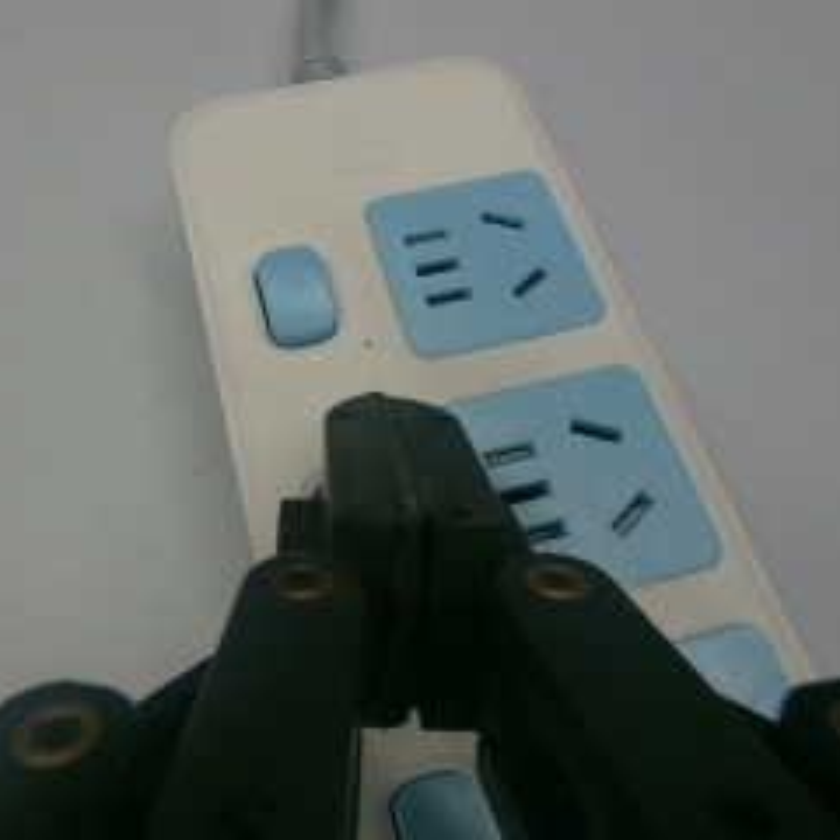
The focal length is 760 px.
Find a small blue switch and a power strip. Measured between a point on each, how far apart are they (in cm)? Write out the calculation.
Small blue switch: at (295, 295), depth ~ 12.6 cm
Power strip: at (278, 183), depth ~ 13.9 cm
Gap across the image ~ 2.3 cm
Depth gap = 13.9 - 12.6 = 1.3 cm
Straight-line distance = sqrt(gap across the image**2 + depth gap**2) = sqrt(2.3**2 + 1.3**2) = 2.6 cm
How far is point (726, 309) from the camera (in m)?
0.160
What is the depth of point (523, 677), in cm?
6.3
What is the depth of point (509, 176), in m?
0.138
